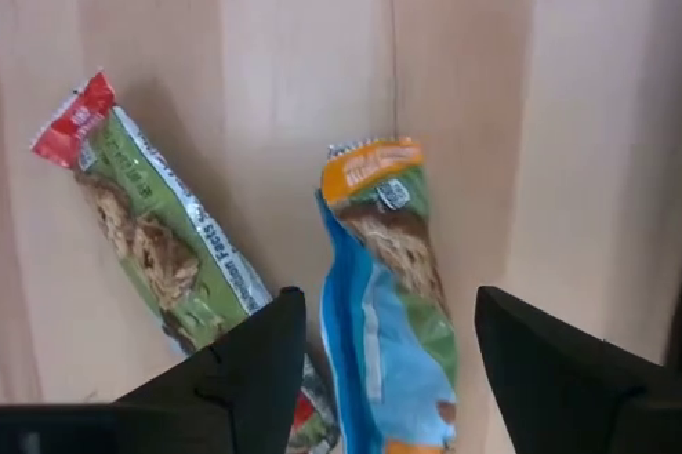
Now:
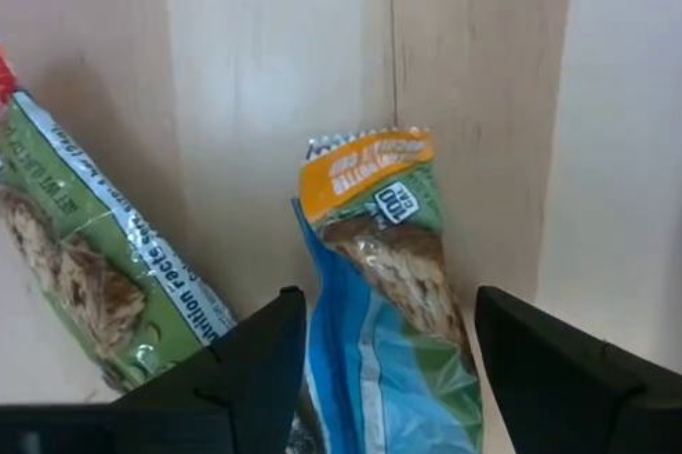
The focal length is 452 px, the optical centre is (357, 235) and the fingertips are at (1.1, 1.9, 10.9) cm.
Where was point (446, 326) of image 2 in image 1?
[429, 288]
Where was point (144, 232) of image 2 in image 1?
[200, 213]
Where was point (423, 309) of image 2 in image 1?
[411, 273]
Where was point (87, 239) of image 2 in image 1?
[158, 217]
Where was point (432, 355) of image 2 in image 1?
[419, 310]
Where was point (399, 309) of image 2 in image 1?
[393, 272]
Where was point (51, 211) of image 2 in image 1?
[133, 195]
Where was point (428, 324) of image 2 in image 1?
[415, 285]
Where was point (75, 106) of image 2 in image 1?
[149, 116]
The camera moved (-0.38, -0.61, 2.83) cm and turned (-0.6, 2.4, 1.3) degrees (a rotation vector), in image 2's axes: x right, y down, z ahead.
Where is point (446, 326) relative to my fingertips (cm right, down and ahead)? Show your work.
Match in image 1: (429, 288)
Lens distortion: small
With the camera's turn undone = (429, 288) rotated by (0.6, -2.4, -1.3) degrees = (411, 281)
Shift in y = 281 − 326 = -45 px
Pixels from centre = 281 − 235 = 46 px
Depth = (focal length × move down − pixels from centre × move ahead) ÷ shift = (452 × (-0.61) − 46 × 2.83) ÷ (-45) = (-275.72 − 130.18) ÷ (-45) = -405.9 ÷ (-45) = 9.0 cm
Right of the camera = (x − centre x) × depth ÷ focal length = (446 − 357) × 9.0 ÷ 452 = 1.8 cm
Down from the camera = (y − centre y) × depth ÷ focal length = (326 − 235) × 9.0 ÷ 452 = 1.8 cm
Offset = (right, down, depth) − fingertips = (1.8, 1.8, 9.0) − (1.1, 1.9, 10.9) = (0.7, -0.1, -1.9) cm
If I closed now, would that point be between the fingertips? yes
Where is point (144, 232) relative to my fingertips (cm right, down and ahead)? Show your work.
Match in image 1: (200, 213)
Lens distortion: small
With the camera's turn undone = (200, 213) rotated by (0.6, -2.4, -1.3) degrees = (178, 212)
Shift in x = 178 − 144 = 34 px
Pixels from centre = 178 − 357 = -179 px
Depth = (focal length × move right − pixels from centre × move ahead) ÷ shift = (452 × (-0.38) − (-179) × 2.83) ÷ 34 = (-171.76 − (-506.57)) ÷ 34 = 334.81 ÷ 34 = 9.8 cm
Right of the camera = (x − centre x) × depth ÷ focal length = (144 − 357) × 9.8 ÷ 452 = -4.6 cm
Down from the camera = (y − centre y) × depth ÷ focal length = (232 − 235) × 9.8 ÷ 452 = -0.1 cm
Offset = (right, down, depth) − fingertips = (-4.6, -0.1, 9.8) − (1.1, 1.9, 10.9) = (-5.7, -2.0, -1.1) cm
If I closed now, would that point be between the fingertips? no
